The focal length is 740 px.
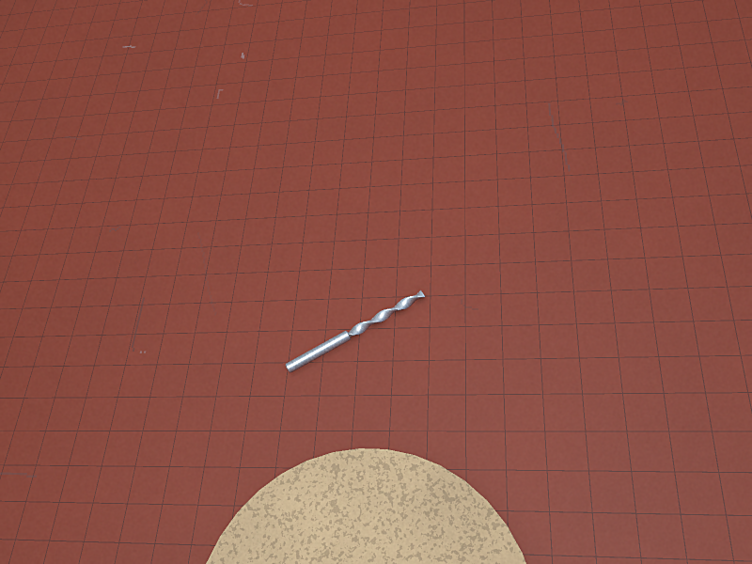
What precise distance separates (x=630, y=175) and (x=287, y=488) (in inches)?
6.28

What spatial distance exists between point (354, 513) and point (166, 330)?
3.83 inches

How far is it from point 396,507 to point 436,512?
12mm

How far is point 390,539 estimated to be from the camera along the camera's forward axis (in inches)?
8.39

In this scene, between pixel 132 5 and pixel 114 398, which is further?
pixel 132 5

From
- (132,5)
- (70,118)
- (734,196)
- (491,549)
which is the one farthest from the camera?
(132,5)

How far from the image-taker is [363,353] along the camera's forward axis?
248 millimetres

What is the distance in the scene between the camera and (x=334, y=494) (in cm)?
22.2

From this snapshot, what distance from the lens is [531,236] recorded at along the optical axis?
259mm

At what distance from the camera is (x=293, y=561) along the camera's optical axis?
0.215m

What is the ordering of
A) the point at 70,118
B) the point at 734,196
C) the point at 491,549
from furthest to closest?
1. the point at 70,118
2. the point at 734,196
3. the point at 491,549

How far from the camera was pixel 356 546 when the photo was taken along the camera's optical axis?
21.4 centimetres

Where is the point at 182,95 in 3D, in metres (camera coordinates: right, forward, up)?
(-0.084, 0.322, 0.081)

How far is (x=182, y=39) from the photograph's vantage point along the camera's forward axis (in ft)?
1.116

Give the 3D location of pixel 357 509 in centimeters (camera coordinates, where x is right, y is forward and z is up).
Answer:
(-0.5, 21.9, -6.7)

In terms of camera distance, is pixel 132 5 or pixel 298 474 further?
pixel 132 5

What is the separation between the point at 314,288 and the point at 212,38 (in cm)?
14.5

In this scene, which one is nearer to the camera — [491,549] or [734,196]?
[491,549]

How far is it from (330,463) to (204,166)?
13.7 centimetres

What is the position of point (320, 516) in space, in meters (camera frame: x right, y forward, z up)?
(-0.017, 0.220, -0.069)

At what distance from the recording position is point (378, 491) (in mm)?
220

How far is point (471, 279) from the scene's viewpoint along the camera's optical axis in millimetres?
254

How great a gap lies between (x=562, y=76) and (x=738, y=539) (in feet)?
0.581
